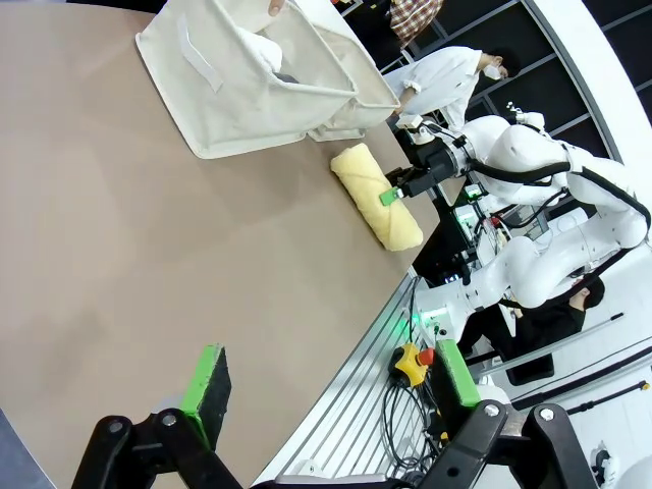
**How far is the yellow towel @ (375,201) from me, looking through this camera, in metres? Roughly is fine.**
0.68

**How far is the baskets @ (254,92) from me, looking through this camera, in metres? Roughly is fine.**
0.36

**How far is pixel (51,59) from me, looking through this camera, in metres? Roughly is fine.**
0.28

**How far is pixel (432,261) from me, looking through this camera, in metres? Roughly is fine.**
2.17

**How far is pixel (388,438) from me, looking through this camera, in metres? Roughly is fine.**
0.71

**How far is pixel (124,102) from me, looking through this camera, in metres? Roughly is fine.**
0.36

